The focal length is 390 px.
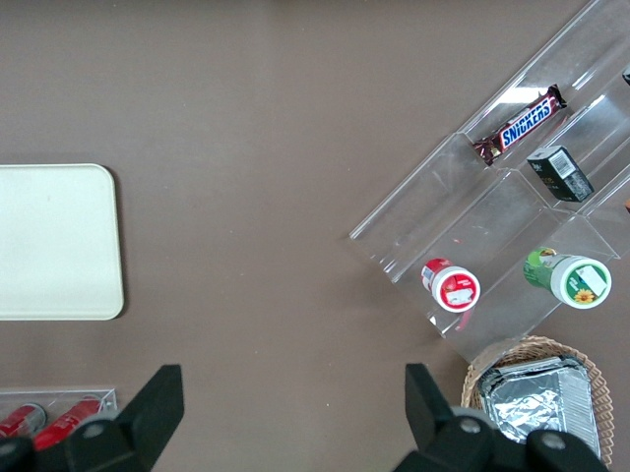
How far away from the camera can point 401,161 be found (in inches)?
23.26

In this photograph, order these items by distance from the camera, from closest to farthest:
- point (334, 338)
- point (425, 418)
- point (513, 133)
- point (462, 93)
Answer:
point (425, 418), point (513, 133), point (462, 93), point (334, 338)

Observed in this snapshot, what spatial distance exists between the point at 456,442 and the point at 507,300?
21.93 inches

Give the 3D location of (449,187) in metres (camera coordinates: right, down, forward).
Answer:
(0.194, -0.069, 0.591)

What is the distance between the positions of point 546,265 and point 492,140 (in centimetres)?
18.6

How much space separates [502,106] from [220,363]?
1.940 ft

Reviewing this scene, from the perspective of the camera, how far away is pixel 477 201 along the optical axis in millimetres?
591

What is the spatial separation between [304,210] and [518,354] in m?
0.38

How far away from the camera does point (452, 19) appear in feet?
1.84

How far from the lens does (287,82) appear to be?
1.906ft

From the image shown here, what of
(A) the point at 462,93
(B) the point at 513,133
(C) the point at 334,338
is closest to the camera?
(B) the point at 513,133

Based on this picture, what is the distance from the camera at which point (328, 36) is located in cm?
57.0

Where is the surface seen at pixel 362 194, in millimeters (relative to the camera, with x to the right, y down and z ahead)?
(64, -60, 600)

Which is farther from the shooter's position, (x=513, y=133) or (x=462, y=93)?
(x=462, y=93)

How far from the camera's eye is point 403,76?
1.885 ft

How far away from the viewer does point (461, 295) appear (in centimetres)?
42.7

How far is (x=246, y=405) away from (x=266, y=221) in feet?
1.02

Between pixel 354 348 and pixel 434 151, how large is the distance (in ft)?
1.09

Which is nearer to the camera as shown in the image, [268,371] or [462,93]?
[462,93]

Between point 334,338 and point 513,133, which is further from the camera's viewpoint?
point 334,338

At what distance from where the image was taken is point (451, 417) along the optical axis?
105 mm

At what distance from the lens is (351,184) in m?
0.60

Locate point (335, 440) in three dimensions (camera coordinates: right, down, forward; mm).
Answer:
(24, 348, 658)
